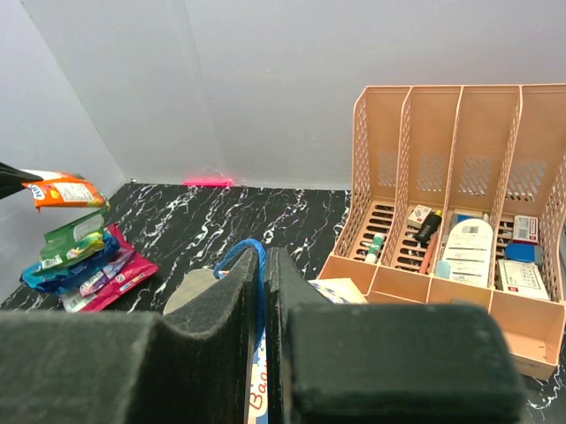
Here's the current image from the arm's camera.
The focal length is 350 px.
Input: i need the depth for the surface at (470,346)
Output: 1.3 inches
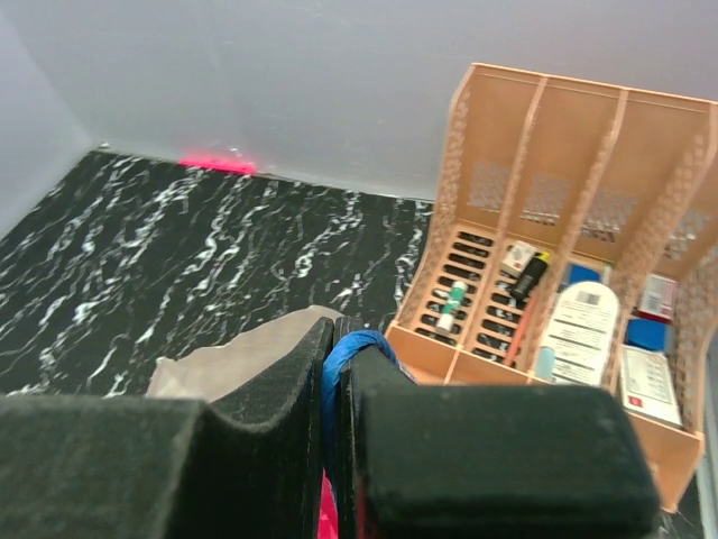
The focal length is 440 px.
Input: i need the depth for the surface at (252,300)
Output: 26.0 inches
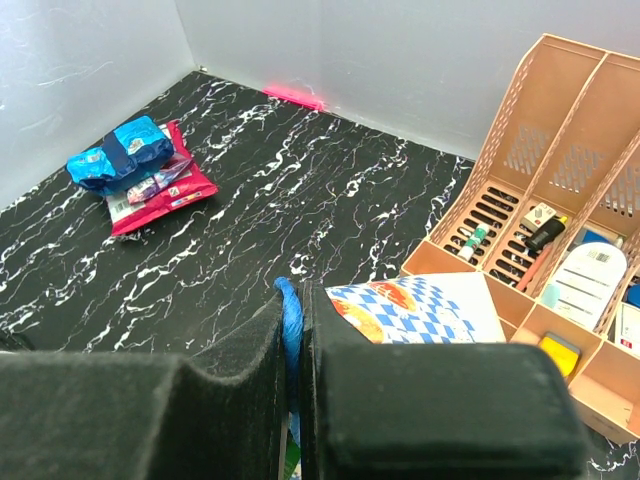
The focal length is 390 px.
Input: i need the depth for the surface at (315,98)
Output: 35.2 inches
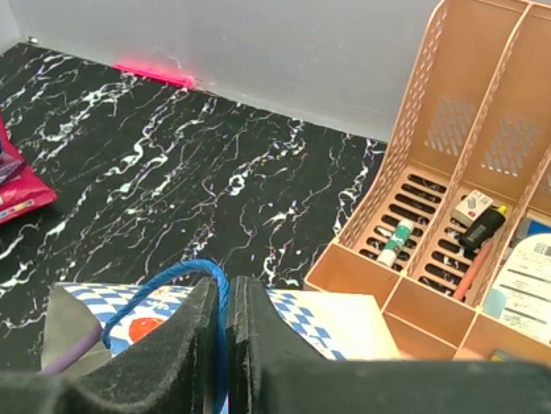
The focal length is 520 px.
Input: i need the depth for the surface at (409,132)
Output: 26.9 inches
